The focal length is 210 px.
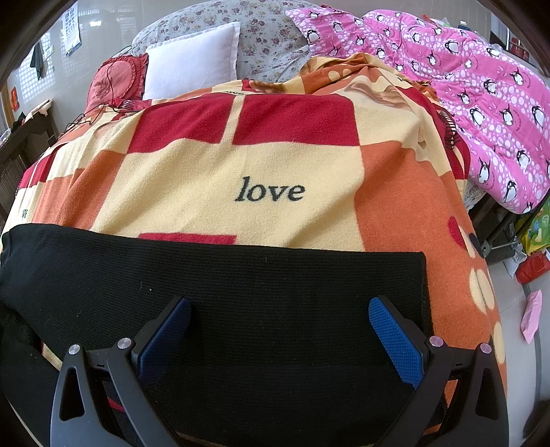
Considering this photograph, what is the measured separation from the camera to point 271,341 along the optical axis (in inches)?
3.88

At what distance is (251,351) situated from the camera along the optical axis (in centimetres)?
9.7

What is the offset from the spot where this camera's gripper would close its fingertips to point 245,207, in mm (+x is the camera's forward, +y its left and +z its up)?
(30, 27, 59)

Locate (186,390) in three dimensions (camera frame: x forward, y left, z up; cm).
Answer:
(8.3, 5.0, -8.2)

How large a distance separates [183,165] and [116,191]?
0.080 m

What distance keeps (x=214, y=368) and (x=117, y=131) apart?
28.3 cm

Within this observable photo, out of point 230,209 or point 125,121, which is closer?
point 230,209

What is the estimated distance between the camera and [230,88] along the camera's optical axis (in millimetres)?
451

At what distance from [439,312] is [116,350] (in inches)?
6.61

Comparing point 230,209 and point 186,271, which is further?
point 230,209

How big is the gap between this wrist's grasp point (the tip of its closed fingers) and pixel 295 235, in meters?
0.040

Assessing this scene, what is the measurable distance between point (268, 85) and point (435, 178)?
0.486m

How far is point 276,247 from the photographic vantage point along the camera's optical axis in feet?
0.405

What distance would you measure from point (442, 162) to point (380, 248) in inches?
8.88

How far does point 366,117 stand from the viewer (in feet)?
0.635

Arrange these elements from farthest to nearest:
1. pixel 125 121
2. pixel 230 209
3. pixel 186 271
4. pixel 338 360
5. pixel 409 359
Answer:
pixel 125 121 > pixel 230 209 > pixel 186 271 > pixel 338 360 > pixel 409 359

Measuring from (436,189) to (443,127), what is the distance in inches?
9.21

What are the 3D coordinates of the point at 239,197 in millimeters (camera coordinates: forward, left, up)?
(165, 31, 31)

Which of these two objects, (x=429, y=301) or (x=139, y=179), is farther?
(x=139, y=179)

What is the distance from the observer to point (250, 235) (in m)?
0.143

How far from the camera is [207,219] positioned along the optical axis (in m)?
0.153

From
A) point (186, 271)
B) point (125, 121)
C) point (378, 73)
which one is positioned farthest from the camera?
point (378, 73)

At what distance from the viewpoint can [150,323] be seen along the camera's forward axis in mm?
77

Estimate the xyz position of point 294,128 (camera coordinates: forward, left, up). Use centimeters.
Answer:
(19.1, -1.5, 10.8)

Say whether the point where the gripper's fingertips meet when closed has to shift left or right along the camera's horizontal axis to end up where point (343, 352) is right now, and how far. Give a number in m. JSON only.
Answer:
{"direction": "right", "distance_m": 0.032}

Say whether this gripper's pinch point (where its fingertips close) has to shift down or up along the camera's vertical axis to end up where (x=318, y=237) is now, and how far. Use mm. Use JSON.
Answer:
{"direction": "up", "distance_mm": 36}

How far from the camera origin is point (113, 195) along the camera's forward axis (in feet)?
0.536
